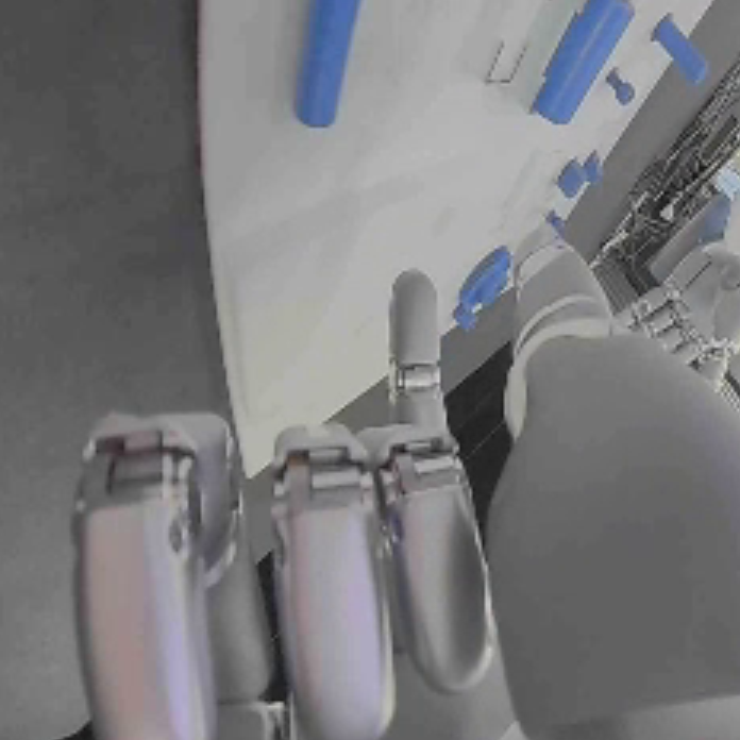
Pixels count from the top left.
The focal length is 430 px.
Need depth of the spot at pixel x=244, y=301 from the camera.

about 19.9 centimeters

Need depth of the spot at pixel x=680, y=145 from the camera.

about 55.3 centimeters

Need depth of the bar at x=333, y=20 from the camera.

about 10.8 centimeters

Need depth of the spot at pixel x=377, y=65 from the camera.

about 14.8 centimeters

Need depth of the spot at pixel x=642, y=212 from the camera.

about 76.1 centimeters

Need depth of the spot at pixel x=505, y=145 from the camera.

about 24.2 centimeters

